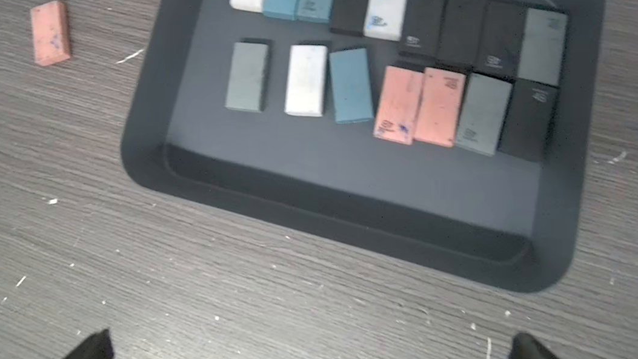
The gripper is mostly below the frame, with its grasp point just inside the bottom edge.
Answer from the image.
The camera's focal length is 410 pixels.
tool tip to the small light-blue rectangular rubber eraser at column 347, row 62:
19.9 centimeters
lateral correction for the white eraser at column 307, row 57:
Left: 1.0 centimeters
fingertip advance needed to reach the white eraser at column 307, row 57:
20.5 centimeters
